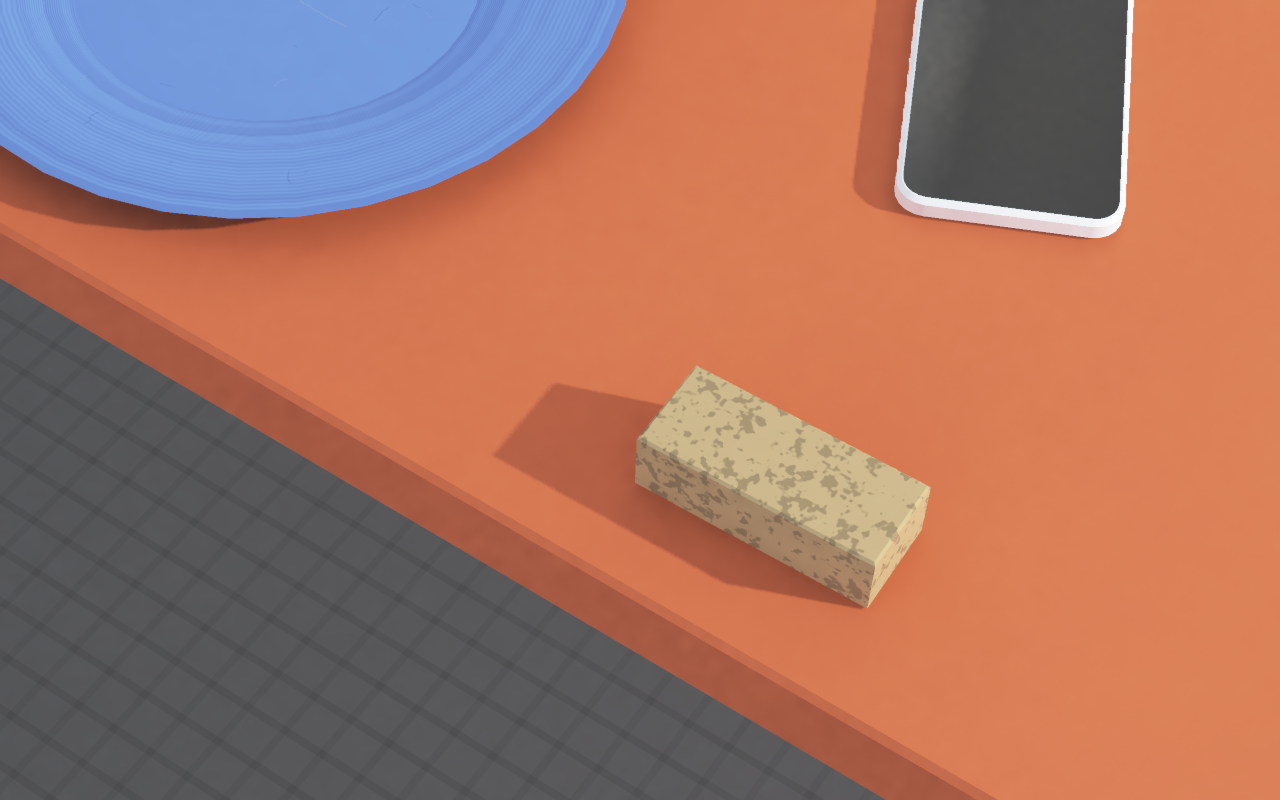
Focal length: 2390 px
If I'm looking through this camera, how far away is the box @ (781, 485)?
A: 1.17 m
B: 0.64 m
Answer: B
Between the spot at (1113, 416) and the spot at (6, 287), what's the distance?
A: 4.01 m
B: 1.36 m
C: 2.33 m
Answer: B
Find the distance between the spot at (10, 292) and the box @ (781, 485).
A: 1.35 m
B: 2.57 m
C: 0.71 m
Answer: A
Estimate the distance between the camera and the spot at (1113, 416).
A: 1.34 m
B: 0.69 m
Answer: B
